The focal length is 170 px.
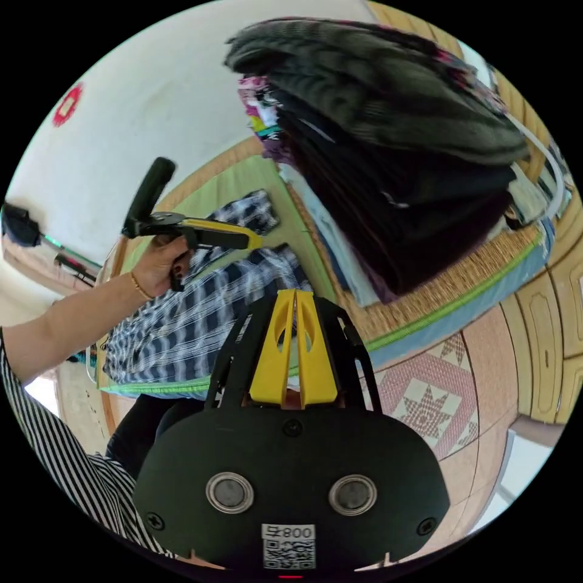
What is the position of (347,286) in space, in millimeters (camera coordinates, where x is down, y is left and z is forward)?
(-14, -69, 218)

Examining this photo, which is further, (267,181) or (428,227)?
(267,181)

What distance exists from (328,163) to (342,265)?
0.123m

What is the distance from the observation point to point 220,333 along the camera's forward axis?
10.74 inches

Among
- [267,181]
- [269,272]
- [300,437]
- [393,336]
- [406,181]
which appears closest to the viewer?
[300,437]

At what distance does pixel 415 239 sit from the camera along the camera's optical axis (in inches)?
4.49

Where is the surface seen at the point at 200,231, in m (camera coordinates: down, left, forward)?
(-0.072, 0.104, 0.163)

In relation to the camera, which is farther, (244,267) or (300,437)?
(244,267)

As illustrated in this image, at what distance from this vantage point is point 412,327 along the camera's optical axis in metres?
0.183

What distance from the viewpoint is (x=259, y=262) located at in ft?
0.941

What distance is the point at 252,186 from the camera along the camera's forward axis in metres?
0.382

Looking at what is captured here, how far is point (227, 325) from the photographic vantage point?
274 millimetres

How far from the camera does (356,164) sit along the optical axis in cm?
12.4

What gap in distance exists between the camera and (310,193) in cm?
22.3

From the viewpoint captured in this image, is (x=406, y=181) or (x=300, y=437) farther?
(x=406, y=181)

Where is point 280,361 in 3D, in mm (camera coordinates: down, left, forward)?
(28, 6, 71)

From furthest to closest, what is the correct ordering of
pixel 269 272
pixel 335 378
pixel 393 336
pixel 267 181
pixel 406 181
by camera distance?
pixel 267 181 → pixel 269 272 → pixel 393 336 → pixel 406 181 → pixel 335 378

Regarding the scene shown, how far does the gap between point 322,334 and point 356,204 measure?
13.3 centimetres

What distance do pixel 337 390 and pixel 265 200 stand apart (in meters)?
0.365

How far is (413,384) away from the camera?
527mm

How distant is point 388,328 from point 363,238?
114 millimetres

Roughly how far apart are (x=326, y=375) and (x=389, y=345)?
16.4 cm

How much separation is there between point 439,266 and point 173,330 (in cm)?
46.2
